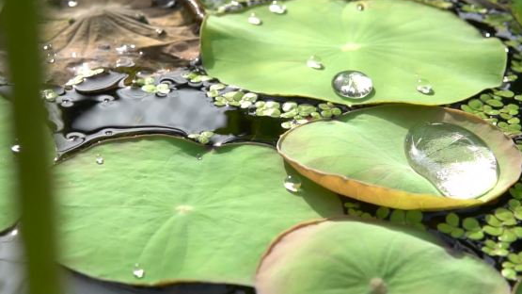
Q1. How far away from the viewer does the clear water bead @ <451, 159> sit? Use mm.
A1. 415 mm

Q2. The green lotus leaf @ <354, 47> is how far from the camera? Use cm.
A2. 47.8 cm

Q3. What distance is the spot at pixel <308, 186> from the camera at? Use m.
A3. 0.411 m

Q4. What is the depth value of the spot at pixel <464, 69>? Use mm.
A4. 469 mm

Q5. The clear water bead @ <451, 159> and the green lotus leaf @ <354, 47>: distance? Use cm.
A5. 8.2 cm

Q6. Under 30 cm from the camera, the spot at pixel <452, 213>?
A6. no

